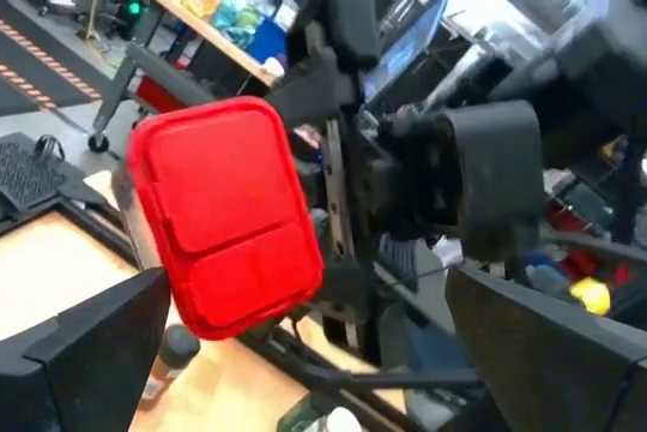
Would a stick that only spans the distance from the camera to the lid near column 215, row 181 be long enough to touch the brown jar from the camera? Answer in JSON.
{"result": "no"}

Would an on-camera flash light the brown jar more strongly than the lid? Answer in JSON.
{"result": "no"}

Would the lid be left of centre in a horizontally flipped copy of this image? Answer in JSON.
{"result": "no"}

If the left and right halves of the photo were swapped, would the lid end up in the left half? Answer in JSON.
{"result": "no"}

